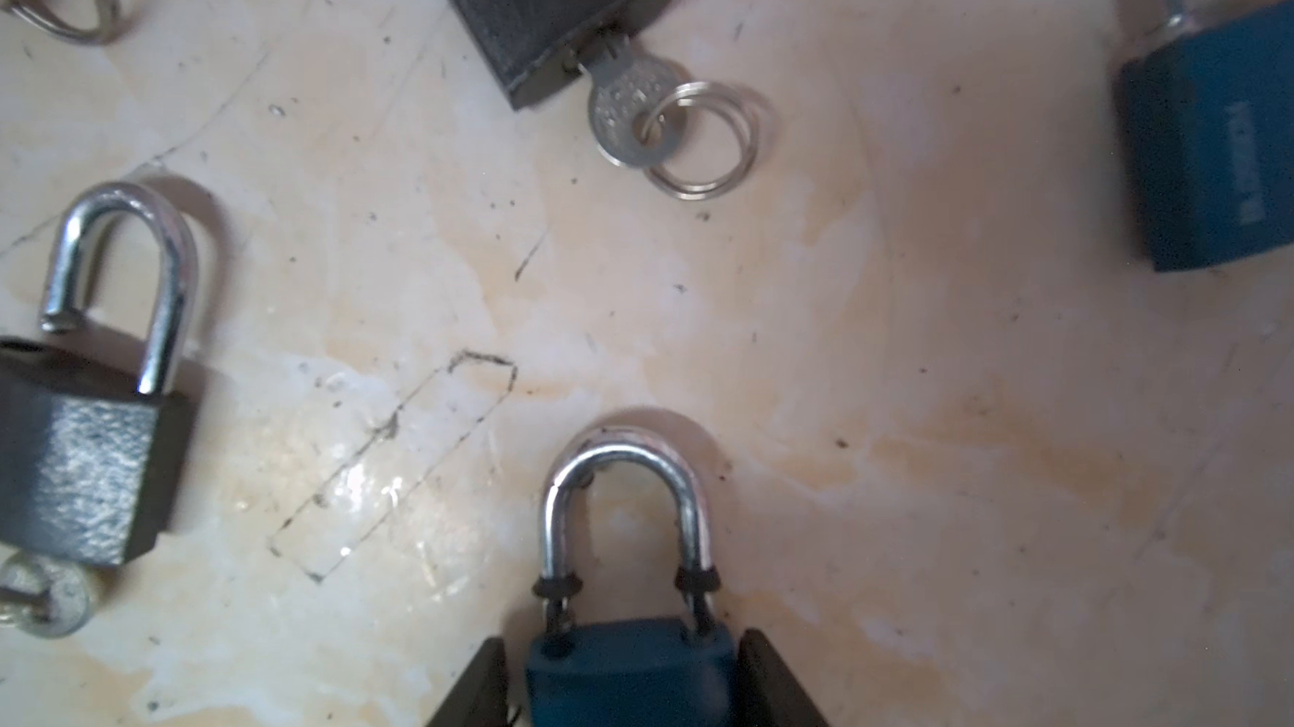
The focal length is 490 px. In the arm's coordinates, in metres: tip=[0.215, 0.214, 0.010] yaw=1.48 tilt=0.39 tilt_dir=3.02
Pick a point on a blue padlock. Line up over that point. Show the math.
Blue padlock: at (629, 725)
Spot straight below the gripper: (612, 668)
Gap right in the image ≈ 0.002 m
Gap up in the image ≈ 0.000 m
Image right, in the arm's axes = (cos(yaw), sin(yaw)) = (cos(1.48), sin(1.48)) = (0.091, 0.996)
Image up, in the arm's axes = (-sin(yaw), cos(yaw)) = (-0.996, 0.091)
Move = gap right · image right + gap up · image up = 0.002 · (0.091, 0.996) + 0.000 · (-0.996, 0.091) = (0.000, 0.002) m
Target = tip + move = (0.215, 0.214) + (0.000, 0.002) = (0.215, 0.216) m
Length of the move = √(0.000² + 0.002²) = 0.002 m
Lined up before moving (within 0.02 m)? 0.002 < 0.02, so yes
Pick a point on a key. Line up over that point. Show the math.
Key: at (53, 593)
Spot straight below the gripper: (612, 668)
Gap right in the image ≈ -0.103 m
Gap up in the image ≈ 0.016 m
Image right, in the arm's axes = (cos(yaw), sin(yaw)) = (cos(1.48), sin(1.48)) = (0.091, 0.996)
Image up, in the arm's axes = (-sin(yaw), cos(yaw)) = (-0.996, 0.091)
Move = gap right · image right + gap up · image up = -0.103 · (0.091, 0.996) + 0.016 · (-0.996, 0.091) = (-0.025, -0.101) m
Target = tip + move = (0.215, 0.214) + (-0.025, -0.101) = (0.190, 0.113) m
Length of the move = √((-0.025)² + (-0.101)²) = 0.104 m
Lined up before moving (within 0.02 m)? 0.104 ≥ 0.02, so no
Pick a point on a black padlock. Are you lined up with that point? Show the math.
Black padlock: at (57, 459)
Spot straight below the gripper: (612, 668)
Gap right in the image ≈ -0.092 m
Gap up in the image ≈ 0.041 m
Image right, in the arm's axes = (cos(yaw), sin(yaw)) = (cos(1.48), sin(1.48)) = (0.091, 0.996)
Image up, in the arm's axes = (-sin(yaw), cos(yaw)) = (-0.996, 0.091)
Move = gap right · image right + gap up · image up = -0.092 · (0.091, 0.996) + 0.041 · (-0.996, 0.091) = (-0.049, -0.088) m
Target = tip + move = (0.215, 0.214) + (-0.049, -0.088) = (0.166, 0.126) m
Length of the move = √((-0.049)² + (-0.088)²) = 0.101 m
Lined up (within 0.02 m)? 0.101 ≥ 0.02, so no
